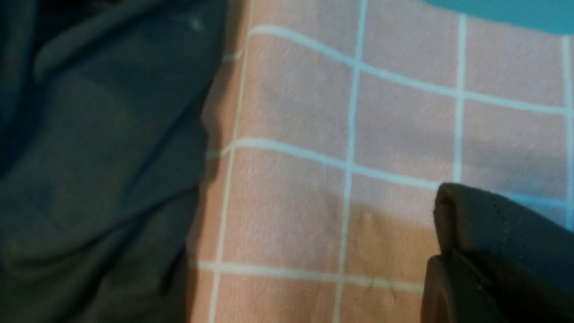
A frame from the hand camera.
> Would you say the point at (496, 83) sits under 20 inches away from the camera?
Yes.
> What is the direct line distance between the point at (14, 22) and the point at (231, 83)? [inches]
2.8
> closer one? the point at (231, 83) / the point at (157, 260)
point at (157, 260)
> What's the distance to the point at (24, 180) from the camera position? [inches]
5.8
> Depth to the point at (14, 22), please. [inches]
5.7
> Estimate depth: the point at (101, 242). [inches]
5.7
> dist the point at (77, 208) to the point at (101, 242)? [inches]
0.5
